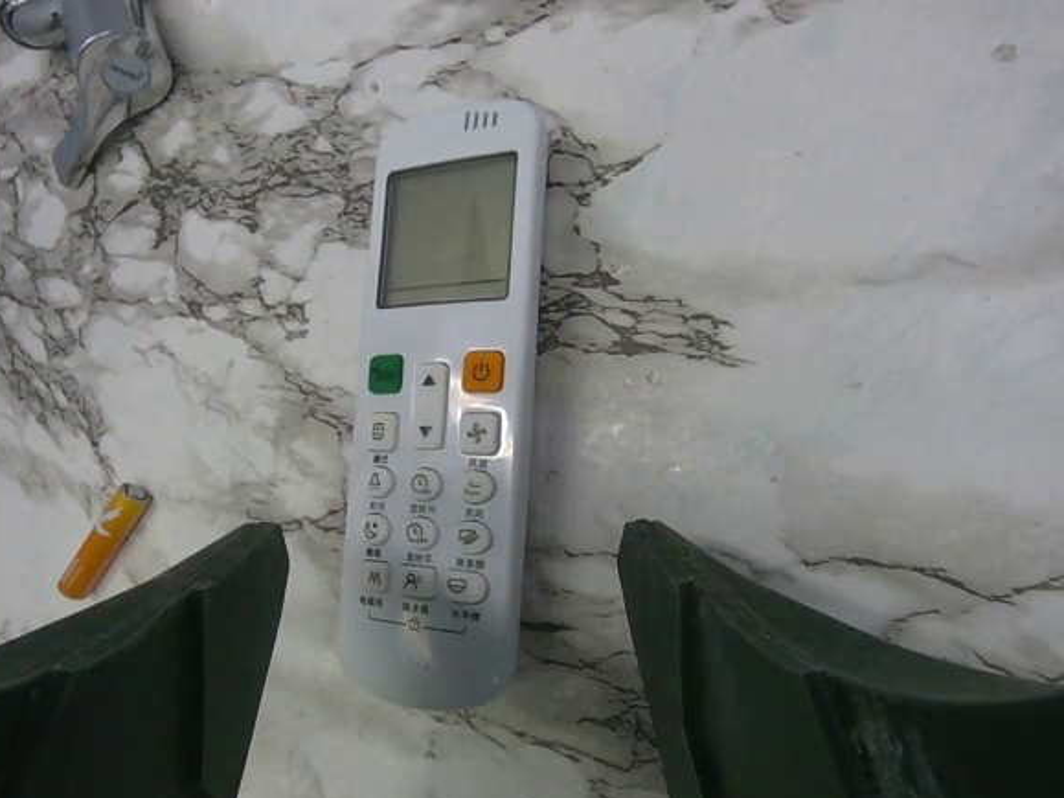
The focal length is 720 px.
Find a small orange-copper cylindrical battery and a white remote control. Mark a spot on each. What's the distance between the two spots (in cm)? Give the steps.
Small orange-copper cylindrical battery: at (131, 501), depth ~ 22.7 cm
White remote control: at (429, 626), depth ~ 16.6 cm
Difference across the image ~ 10.2 cm
Depth difference = 22.7 - 16.6 = 6.1 cm
Straight-line distance = sqrt(difference across the image**2 + depth difference**2) = sqrt(10.2**2 + 6.1**2) = 11.9 cm
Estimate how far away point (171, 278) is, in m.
0.241
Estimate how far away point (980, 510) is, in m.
0.142
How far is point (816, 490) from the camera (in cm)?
15.4
